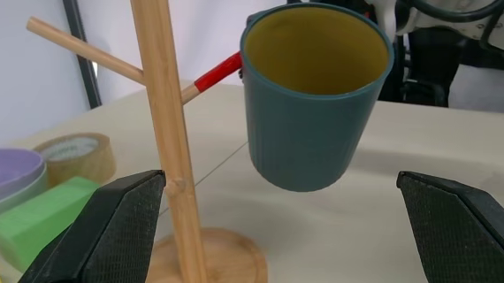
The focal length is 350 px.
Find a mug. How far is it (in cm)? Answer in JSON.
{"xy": [313, 103], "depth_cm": 18.5}
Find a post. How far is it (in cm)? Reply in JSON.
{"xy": [165, 111], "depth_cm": 22.6}
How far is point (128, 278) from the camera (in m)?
0.07
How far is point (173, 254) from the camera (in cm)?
31.9
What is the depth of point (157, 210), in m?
0.10
